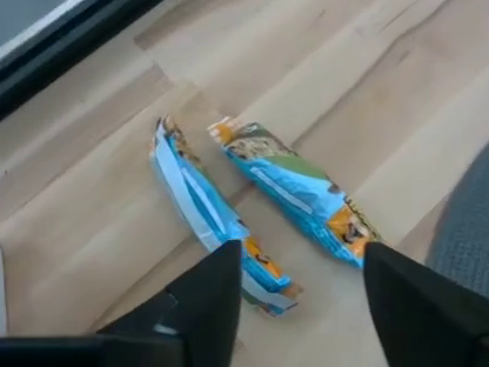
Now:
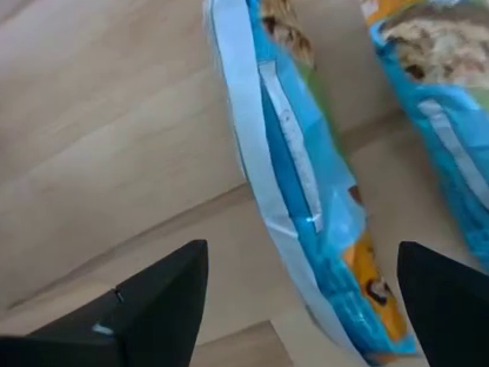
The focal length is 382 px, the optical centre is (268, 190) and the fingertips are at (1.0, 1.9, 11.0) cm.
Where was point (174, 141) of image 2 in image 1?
[144, 225]
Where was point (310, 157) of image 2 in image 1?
[211, 202]
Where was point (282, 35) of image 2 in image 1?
[187, 157]
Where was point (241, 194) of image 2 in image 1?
[187, 244]
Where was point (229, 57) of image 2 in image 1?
[166, 169]
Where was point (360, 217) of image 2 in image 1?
[246, 231]
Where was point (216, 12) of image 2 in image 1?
[157, 155]
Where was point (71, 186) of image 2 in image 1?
[86, 267]
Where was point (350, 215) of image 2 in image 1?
[239, 228]
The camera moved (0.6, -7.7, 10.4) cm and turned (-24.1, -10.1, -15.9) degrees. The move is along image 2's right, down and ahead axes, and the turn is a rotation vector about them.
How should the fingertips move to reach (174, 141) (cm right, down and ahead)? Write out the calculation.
In image 1: (144, 225)
Lens distortion: small
Without the rotation = (144, 225) rotated by (24.1, 10.1, 15.9) degrees = (227, 35)
Shift in y = 35 - 141 = -106 px
Pixels from centre = 35 - 190 = -155 px
Depth = (focal length × move down - pixels from centre × move ahead) / shift = (382 × (-7.7) - (-155) × 10.4) / (-106) = (-2941.4 - (-1612)) / (-106) = -1329.4 / (-106) = 12.5 cm
Right of the camera = (x - centre x) × depth / focal length = (174 - 268) × 12.5 / 382 = -3.1 cm
Down from the camera = (y - centre y) × depth / focal length = (141 - 190) × 12.5 / 382 = -1.6 cm
Offset = (right, down, depth) - fingertips = (-3.1, -1.6, 12.5) - (1.0, 1.9, 11.0) = (-4.1, -3.5, 1.5) cm
Would the fingertips close on that exact spot? no
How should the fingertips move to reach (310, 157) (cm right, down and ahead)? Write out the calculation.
In image 1: (211, 202)
Lens distortion: small
Without the rotation = (211, 202) rotated by (24.1, 10.1, 15.9) degrees = (299, 28)
Shift in y = 28 - 157 = -129 px
Pixels from centre = 28 - 190 = -162 px
Depth = (focal length × move down - pixels from centre × move ahead) / shift = (382 × (-7.7) - (-162) × 10.4) / (-129) = (-2941.4 - (-1684.8)) / (-129) = -1256.6 / (-129) = 9.7 cm
Right of the camera = (x - centre x) × depth / focal length = (310 - 268) × 9.7 / 382 = 1.1 cm
Down from the camera = (y - centre y) × depth / focal length = (157 - 190) × 9.7 / 382 = -0.8 cm
Offset = (right, down, depth) - fingertips = (1.1, -0.8, 9.7) - (1.0, 1.9, 11.0) = (0.1, -2.7, -1.3) cm
Would the fingertips close on that exact spot? no
